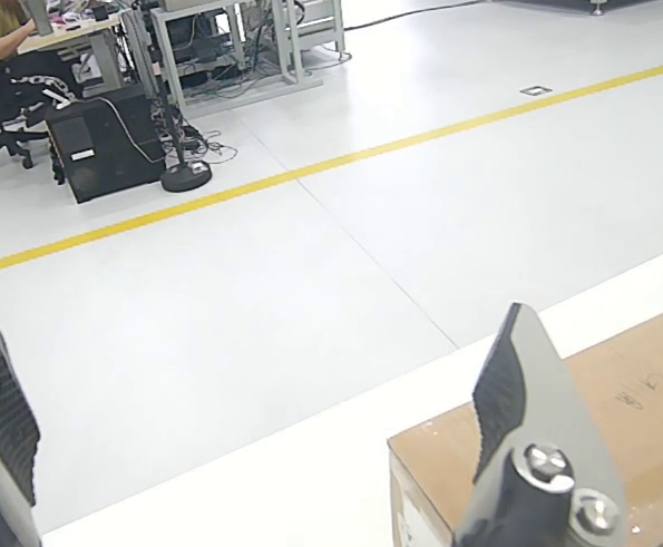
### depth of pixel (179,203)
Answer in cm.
roughly 235.9 cm

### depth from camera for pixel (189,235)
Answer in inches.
roughly 83.5 in

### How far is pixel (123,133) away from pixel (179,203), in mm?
roughly 470 mm

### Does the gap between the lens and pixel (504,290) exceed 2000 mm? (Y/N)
N

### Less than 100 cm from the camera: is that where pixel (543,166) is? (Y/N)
N

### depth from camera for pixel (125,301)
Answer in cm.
roughly 180.1 cm

